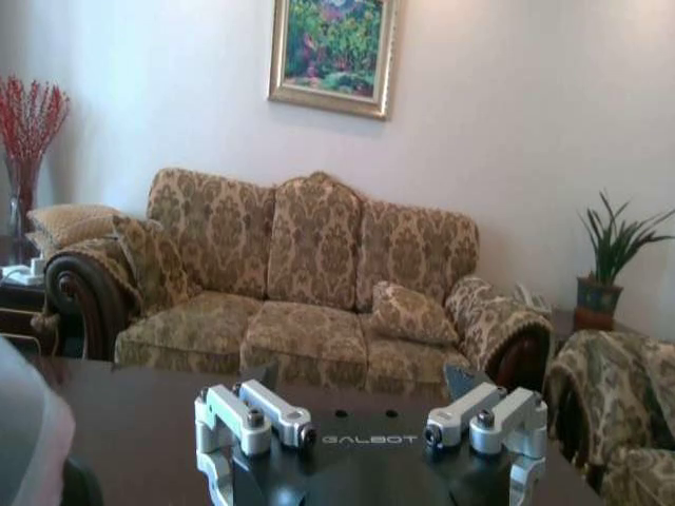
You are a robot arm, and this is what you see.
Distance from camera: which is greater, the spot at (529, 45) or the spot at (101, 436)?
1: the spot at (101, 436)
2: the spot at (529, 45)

2

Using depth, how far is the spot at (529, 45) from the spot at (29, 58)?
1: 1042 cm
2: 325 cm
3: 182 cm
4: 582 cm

2

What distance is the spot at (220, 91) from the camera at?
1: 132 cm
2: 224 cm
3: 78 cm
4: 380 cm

2

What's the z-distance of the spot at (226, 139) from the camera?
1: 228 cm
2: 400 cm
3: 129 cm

1

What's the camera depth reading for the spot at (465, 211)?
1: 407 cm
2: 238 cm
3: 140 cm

2

